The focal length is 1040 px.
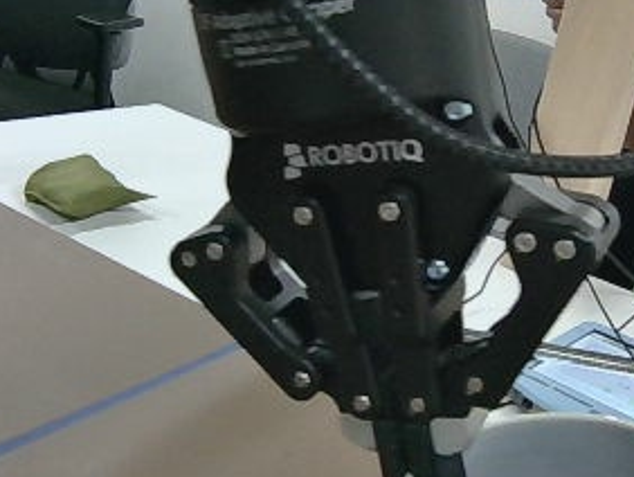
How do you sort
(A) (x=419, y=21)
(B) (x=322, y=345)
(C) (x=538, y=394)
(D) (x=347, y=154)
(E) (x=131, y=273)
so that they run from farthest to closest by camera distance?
(C) (x=538, y=394), (E) (x=131, y=273), (B) (x=322, y=345), (D) (x=347, y=154), (A) (x=419, y=21)

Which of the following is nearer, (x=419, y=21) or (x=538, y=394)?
(x=419, y=21)

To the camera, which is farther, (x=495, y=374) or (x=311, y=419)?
(x=311, y=419)

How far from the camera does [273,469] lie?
0.693 metres

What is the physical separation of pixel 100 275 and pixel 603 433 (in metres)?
0.661

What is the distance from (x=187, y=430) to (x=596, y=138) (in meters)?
0.768

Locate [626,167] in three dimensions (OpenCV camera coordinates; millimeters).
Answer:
(78, -18, 256)

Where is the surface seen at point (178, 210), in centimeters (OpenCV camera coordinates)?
(-17.8, -3.7, 137.6)

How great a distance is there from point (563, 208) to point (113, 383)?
557 mm

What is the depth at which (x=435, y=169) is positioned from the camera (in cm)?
25.8

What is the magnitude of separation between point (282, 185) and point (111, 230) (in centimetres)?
102.3

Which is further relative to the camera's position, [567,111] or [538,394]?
[567,111]

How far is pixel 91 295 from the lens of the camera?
0.882m

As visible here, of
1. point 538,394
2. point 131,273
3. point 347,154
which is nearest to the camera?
point 347,154

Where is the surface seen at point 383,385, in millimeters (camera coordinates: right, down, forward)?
(18, 40, 283)

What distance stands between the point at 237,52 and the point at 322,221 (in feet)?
0.165

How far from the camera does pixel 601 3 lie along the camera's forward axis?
4.103 ft

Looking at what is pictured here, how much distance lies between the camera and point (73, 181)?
4.281ft

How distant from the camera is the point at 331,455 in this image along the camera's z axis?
717 millimetres

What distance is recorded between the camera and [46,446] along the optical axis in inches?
26.63

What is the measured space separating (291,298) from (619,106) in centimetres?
107.4

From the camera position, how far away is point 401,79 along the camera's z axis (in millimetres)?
246

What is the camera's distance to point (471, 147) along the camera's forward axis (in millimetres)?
239
